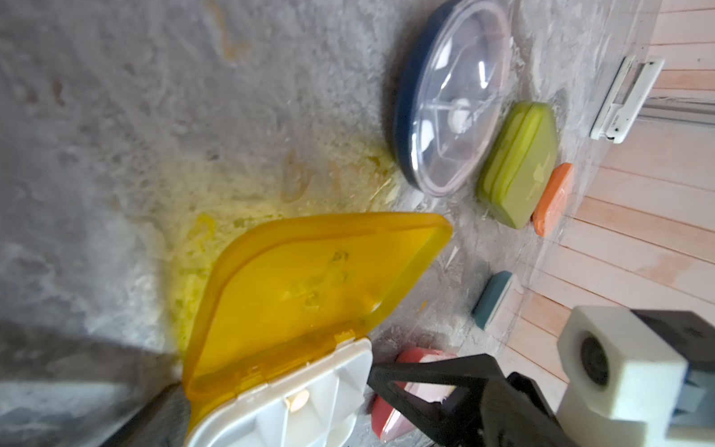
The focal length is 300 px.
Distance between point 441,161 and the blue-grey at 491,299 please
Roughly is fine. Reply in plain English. 239mm or so.
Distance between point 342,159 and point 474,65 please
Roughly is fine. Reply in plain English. 74mm or so.
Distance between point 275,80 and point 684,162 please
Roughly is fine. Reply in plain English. 921mm or so.
